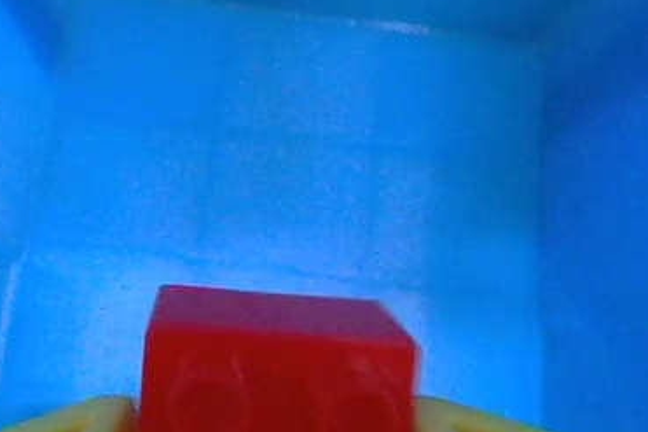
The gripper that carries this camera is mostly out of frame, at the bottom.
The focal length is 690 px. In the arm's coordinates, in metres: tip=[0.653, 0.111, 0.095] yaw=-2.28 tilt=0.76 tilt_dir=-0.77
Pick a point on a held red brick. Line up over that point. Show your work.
Held red brick: at (280, 431)
Where the gripper would land: (266, 429)
Gap right in the image: about 0.001 m
Gap up in the image: about 0.001 m
Image right, in the arm's axes = (cos(yaw), sin(yaw)) = (cos(-2.28), sin(-2.28)) = (-0.651, -0.759)
Image up, in the arm's axes = (-sin(yaw), cos(yaw)) = (0.759, -0.651)
Move = gap right * image right + gap up * image up = 0.001 * (-0.651, -0.759) + 0.001 * (0.759, -0.651) = (0.000, -0.001) m
New position = tip + move = (0.653, 0.111) + (0.000, -0.001) = (0.653, 0.110) m
Length of the move = sqrt(0.000^2 + (-0.001)^2) = 0.001 m
Lined up to begin with (within 0.02 m)? 0.001 < 0.02, so yes
